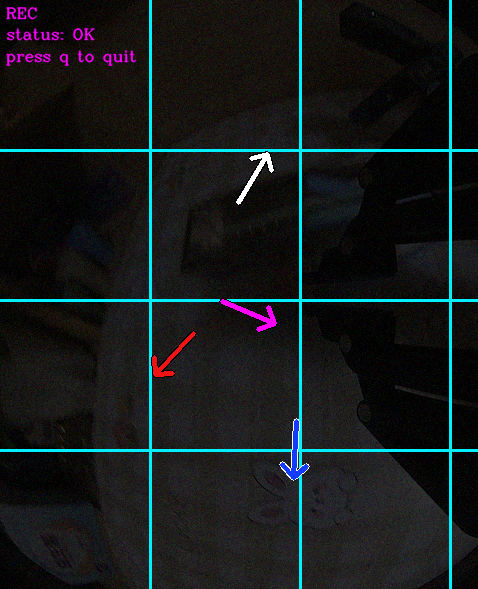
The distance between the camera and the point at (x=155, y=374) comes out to 23.5 cm.
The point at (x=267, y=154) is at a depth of 31.1 cm.
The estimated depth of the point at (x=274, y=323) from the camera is 20.2 cm.
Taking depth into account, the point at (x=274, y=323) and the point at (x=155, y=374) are 14.9 cm apart.
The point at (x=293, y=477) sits 14.0 cm from the camera.
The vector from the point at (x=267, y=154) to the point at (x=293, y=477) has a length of 41.2 cm.
